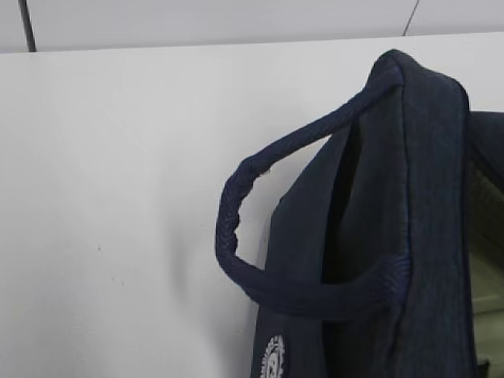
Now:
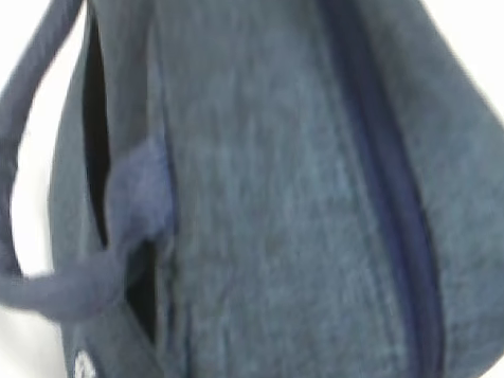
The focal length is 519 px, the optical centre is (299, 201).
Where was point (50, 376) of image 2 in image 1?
[228, 340]
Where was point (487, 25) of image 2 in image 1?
out of view
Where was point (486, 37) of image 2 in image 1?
out of view
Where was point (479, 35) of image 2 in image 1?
out of view
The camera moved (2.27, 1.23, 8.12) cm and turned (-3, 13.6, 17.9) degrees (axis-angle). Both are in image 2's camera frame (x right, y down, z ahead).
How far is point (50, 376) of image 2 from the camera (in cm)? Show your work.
Match in image 1: (228, 340)
Lens distortion: small
Corrected for the turn = (228, 340) rotated by (3, -13.6, -17.9) degrees = (145, 353)
Parallax in x = 145 - 50 = 95 px
Pixels from centre = 145 - 299 = -154 px
Depth = (focal length * move right - pixels from centre * move ahead) / parallax = (519 * 2.27 - (-154) * 8.12) / 95 = (1178.13 - (-1250.48)) / 95 = 2428.61 / 95 = 25.6 cm
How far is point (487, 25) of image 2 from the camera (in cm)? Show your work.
Match in image 1: out of view, so can't triangulate
Estimated depth: about 55.4 cm
